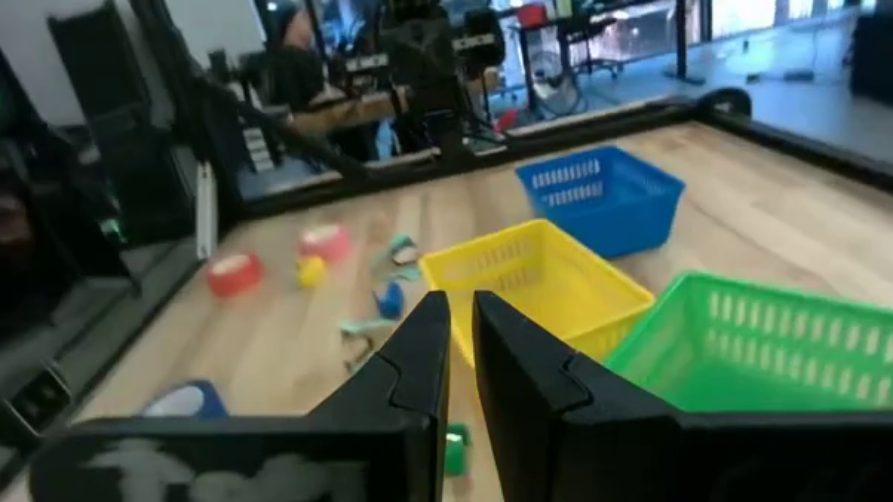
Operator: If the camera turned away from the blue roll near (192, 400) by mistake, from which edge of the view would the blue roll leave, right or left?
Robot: left
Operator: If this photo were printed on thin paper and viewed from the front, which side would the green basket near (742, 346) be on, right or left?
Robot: right
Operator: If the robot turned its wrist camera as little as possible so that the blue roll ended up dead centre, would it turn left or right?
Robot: left
